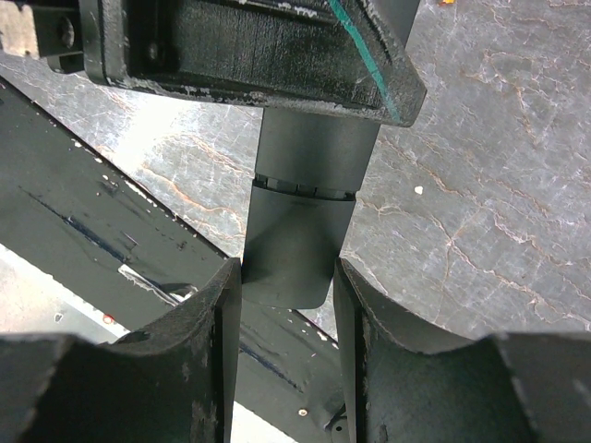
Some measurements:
Query: is pixel 187,305 nearer to camera compared to pixel 273,398
1. No 2. Yes
Result: 2
Query: Along the viewing direction, how far away is pixel 33,418?
1. 2.0 cm 2. 4.6 cm 3. 3.0 cm 4. 7.0 cm
Result: 3
Query: Less than 10 cm between the lens and pixel 381,430?
1. No 2. Yes
Result: 2
Query: How far away from the viewer does pixel 67,161 sit?
1. 54.7 cm 2. 7.6 cm 3. 14.7 cm 4. 28.4 cm
Result: 4
Query: Depth to pixel 356,245, please.
1. 31.0 cm 2. 20.2 cm
Result: 1
Query: How far is pixel 273,398 located from pixel 479,21?
1. 9.6 cm 2. 18.7 cm 3. 71.9 cm 4. 36.7 cm
Result: 4
